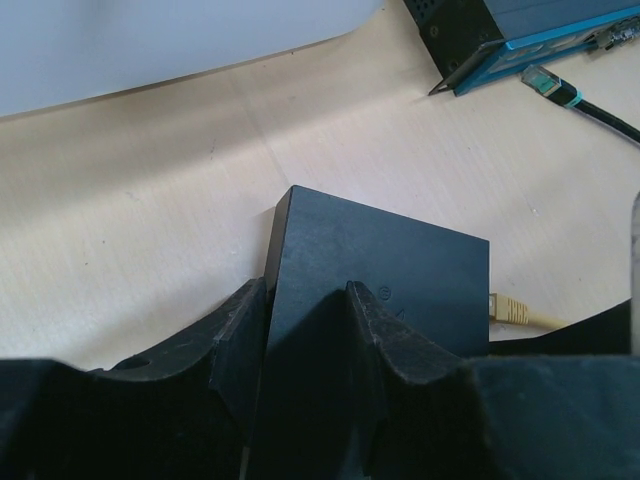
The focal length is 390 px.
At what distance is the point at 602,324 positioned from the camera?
0.379 feet

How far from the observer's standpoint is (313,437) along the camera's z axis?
0.130 metres

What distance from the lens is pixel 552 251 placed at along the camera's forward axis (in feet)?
0.763

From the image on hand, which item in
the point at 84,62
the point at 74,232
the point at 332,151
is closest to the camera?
the point at 84,62

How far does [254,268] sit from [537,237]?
0.558 ft

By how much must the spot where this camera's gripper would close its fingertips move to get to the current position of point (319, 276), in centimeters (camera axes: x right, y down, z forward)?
(0.5, -0.5, -0.6)

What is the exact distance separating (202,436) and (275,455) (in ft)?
0.214

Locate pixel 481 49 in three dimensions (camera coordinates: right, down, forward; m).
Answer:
(0.078, -0.097, 0.191)

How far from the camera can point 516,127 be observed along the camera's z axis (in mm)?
247

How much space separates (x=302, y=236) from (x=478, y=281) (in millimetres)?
81

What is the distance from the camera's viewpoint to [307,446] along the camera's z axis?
12.9 centimetres

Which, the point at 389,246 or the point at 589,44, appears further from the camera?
the point at 589,44

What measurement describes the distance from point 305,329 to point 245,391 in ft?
0.118

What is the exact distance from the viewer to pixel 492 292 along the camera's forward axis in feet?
0.684

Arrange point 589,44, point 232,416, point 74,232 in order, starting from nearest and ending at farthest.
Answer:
point 232,416, point 74,232, point 589,44

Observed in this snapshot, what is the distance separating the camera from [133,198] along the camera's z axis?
154 millimetres

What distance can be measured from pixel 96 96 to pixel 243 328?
0.121 m

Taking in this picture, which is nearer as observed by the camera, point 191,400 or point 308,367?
point 191,400

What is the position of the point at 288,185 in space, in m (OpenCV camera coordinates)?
(-0.016, -0.028, 0.180)

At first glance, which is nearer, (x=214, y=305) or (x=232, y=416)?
(x=232, y=416)

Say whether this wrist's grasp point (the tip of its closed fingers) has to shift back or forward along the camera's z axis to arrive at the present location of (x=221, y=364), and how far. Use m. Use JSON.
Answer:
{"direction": "back", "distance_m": 0.068}

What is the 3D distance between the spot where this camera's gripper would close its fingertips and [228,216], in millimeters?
48

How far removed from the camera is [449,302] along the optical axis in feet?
0.531

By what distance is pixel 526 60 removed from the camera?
0.234 metres

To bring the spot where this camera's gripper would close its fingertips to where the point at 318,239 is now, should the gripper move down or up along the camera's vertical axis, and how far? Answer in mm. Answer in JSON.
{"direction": "up", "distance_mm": 18}

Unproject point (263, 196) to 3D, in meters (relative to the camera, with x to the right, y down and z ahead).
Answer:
(-0.026, -0.022, 0.174)

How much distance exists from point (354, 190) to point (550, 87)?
6.68 inches
